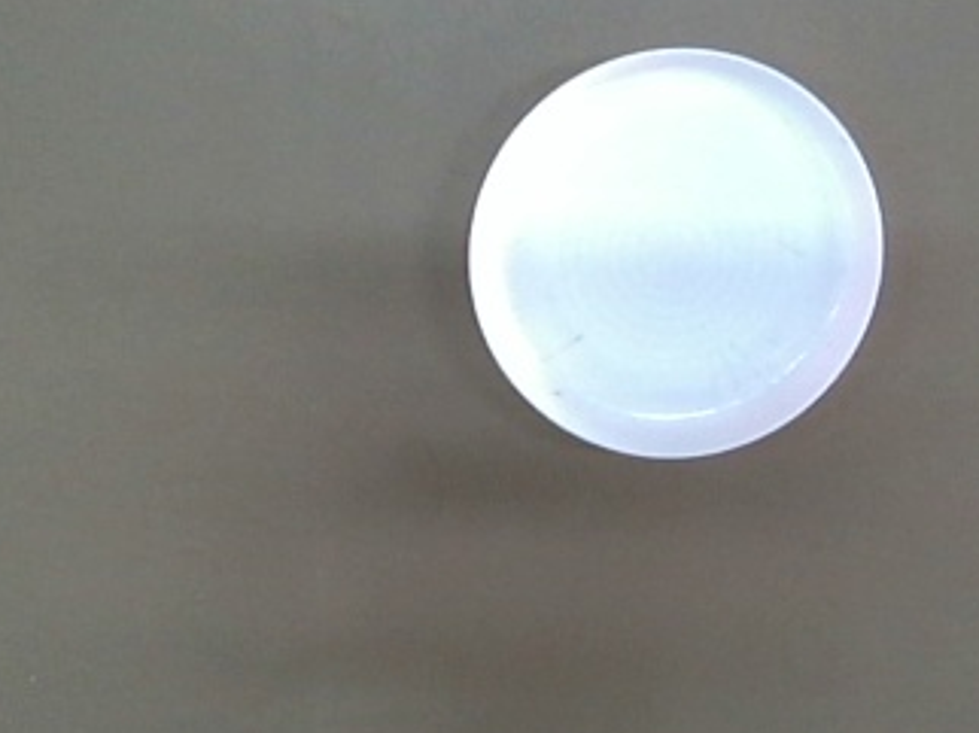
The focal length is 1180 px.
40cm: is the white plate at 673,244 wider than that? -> no
